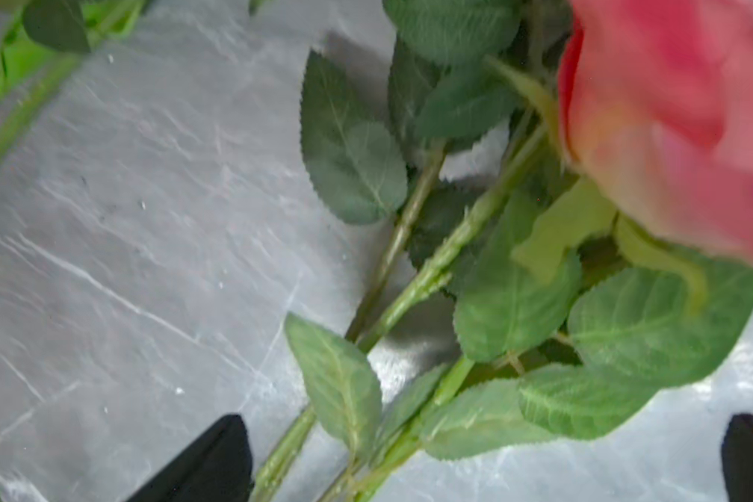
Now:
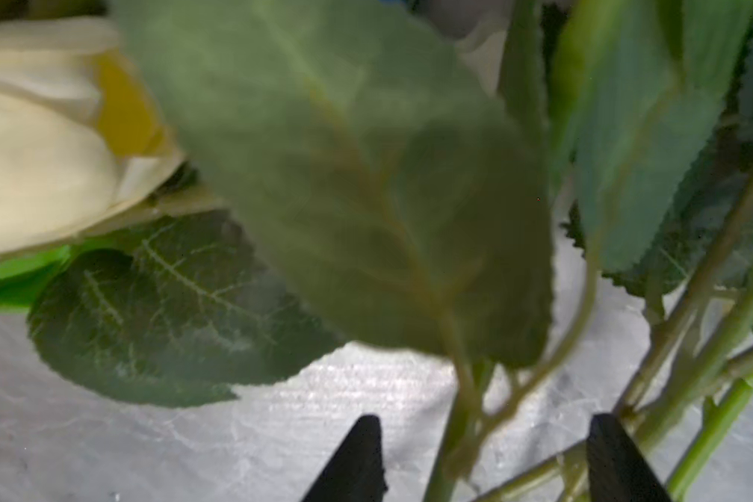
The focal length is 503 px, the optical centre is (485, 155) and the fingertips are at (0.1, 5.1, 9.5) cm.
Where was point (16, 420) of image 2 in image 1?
[78, 145]
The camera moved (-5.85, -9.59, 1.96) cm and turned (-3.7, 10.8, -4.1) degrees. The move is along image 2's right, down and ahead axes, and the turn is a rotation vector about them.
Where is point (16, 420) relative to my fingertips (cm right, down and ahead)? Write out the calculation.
Same point in image 1: (78, 145)
Lens distortion: small
Corrected for the turn = (78, 145) rotated by (3.7, -10.8, 4.1) degrees = (-109, 68)
Shift in y = 68 - 420 = -352 px
Pixels from centre = 68 - 155 = -87 px
Depth = (focal length * move down - pixels from centre * move ahead) / shift = (503 * (-9.59) - (-87) * 1.96) / (-352) = (-4823.77 - (-170.52)) / (-352) = -4653.25 / (-352) = 13.2 cm
Right of the camera: about -12.3 cm
Down from the camera: about 6.5 cm
Offset = (right, down, depth) - fingertips = (-12.3, 6.5, 13.2) - (0.1, 5.1, 9.5) = (-12.4, 1.4, 3.7) cm
If I closed now, would that point be between the fingertips? no
